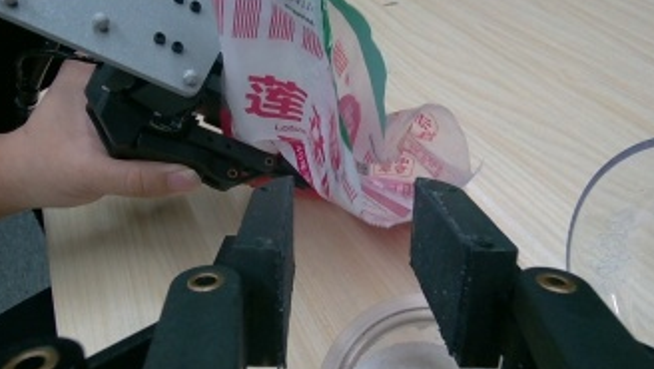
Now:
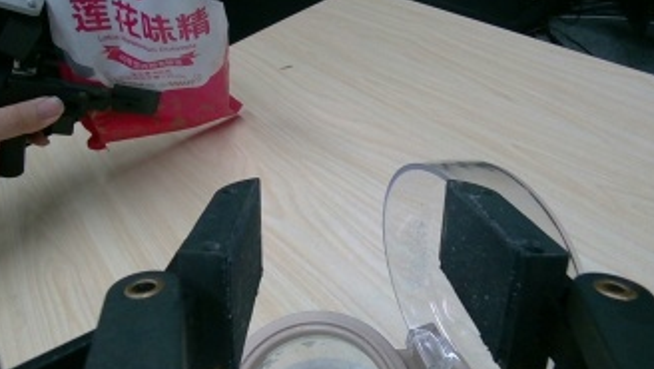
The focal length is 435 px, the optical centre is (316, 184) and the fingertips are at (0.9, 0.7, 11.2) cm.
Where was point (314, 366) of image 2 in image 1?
[420, 351]
